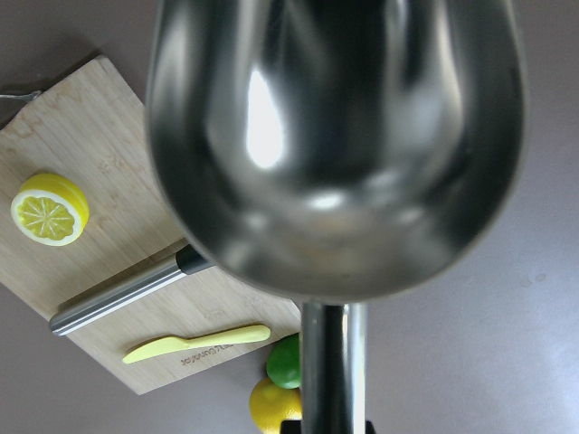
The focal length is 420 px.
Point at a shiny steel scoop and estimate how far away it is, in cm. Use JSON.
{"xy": [336, 139], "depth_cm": 12.5}
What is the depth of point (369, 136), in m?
0.124
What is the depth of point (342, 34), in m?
0.121
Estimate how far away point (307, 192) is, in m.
0.124
